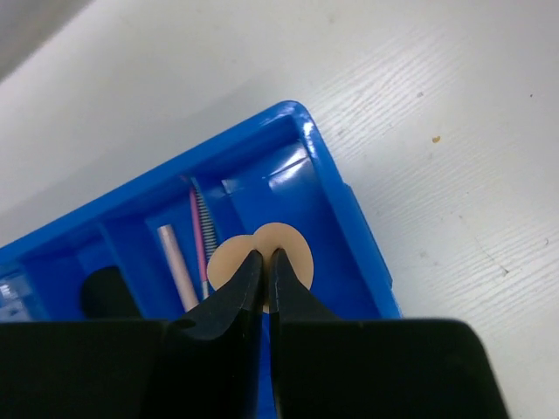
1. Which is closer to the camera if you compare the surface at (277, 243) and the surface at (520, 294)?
The surface at (277, 243)
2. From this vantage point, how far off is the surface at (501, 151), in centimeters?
26.7 cm
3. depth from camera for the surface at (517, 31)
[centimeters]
25.6 cm
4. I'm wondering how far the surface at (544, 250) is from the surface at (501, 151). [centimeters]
8.6 cm
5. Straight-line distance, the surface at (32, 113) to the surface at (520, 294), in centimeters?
45.6 cm
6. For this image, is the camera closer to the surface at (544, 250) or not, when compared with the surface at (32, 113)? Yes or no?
Yes
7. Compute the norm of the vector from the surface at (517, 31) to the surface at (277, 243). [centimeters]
25.6 cm
